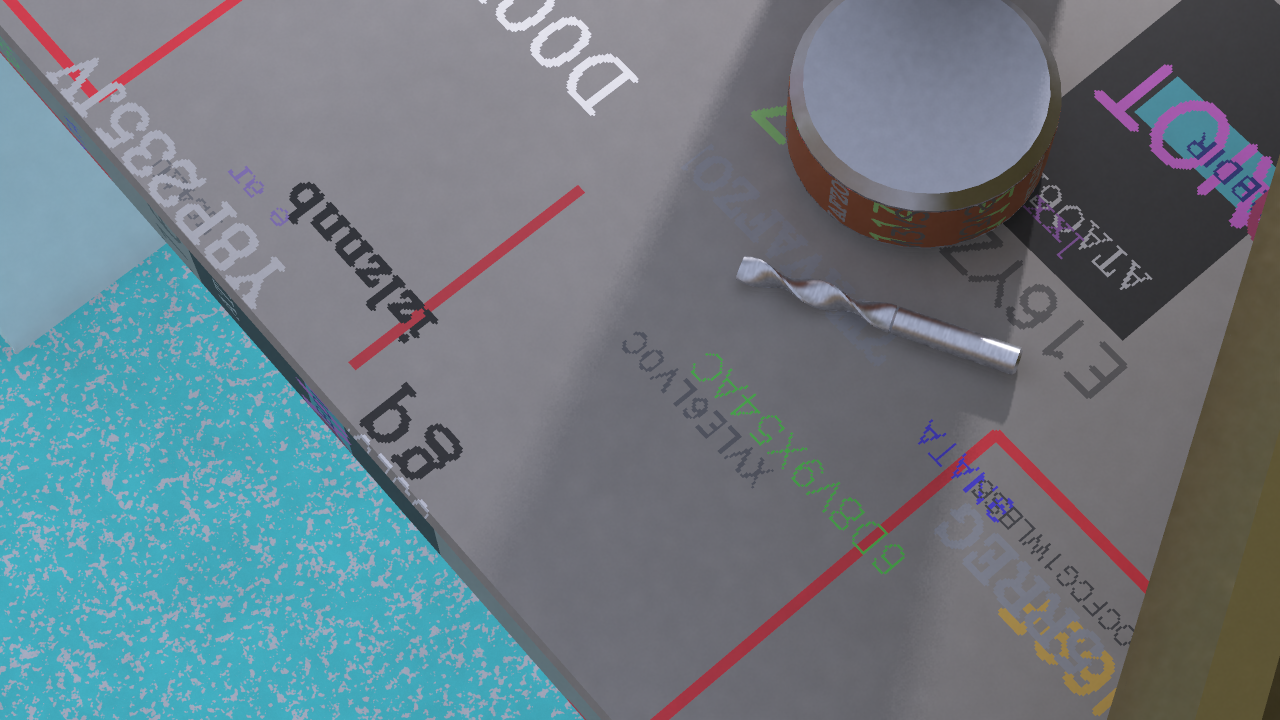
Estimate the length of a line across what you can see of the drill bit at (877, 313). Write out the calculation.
Physical span ≈ 9.1 cm
Edge pixels: (740, 267), (1018, 361)
Span in pixels = sqrt((1018 - 740)^2 + (361 - 267)^2) = 293 px
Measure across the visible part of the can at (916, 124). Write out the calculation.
Physical span ≈ 8.4 cm
Edge pixels: (786, 124), (1057, 124)
Span in pixels = 1057 - 786 = 271 px
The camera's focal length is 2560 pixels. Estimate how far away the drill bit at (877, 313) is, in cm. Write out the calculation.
Depth = focal length * physical span / span in pixels = 2560 * 9.1 / 293 = 79.5 cm
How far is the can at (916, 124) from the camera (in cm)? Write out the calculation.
Depth = focal length * physical span / span in pixels = 2560 * 8.4 / 271 = 79.4 cm
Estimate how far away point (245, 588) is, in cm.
158.7
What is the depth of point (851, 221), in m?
0.805
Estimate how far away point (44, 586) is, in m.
1.589
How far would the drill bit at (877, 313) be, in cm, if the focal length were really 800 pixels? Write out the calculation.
Depth = focal length * physical span / span in pixels = 800 * 9.1 / 293 = 24.8 cm
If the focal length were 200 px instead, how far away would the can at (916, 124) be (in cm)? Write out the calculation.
Depth = focal length * physical span / span in pixels = 200 * 8.4 / 271 = 6.2 cm
